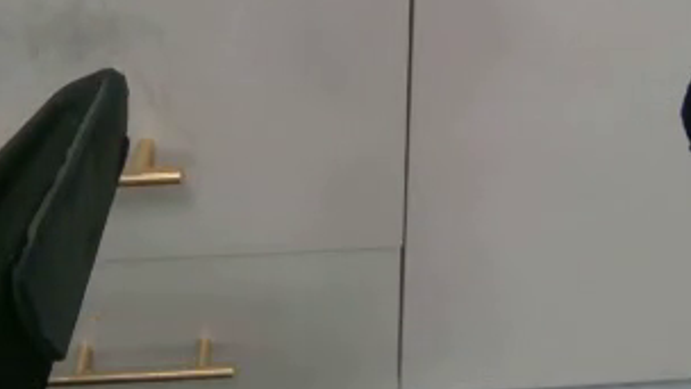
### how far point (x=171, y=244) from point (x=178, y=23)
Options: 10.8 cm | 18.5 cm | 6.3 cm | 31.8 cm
18.5 cm

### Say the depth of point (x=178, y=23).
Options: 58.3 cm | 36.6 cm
36.6 cm

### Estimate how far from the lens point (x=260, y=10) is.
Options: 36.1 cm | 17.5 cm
36.1 cm

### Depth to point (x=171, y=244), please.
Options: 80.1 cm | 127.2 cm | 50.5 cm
50.5 cm

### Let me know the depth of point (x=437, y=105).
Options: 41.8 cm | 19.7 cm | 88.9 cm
41.8 cm

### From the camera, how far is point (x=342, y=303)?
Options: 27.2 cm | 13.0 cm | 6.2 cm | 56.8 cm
56.8 cm

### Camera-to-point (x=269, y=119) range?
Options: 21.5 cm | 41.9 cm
41.9 cm

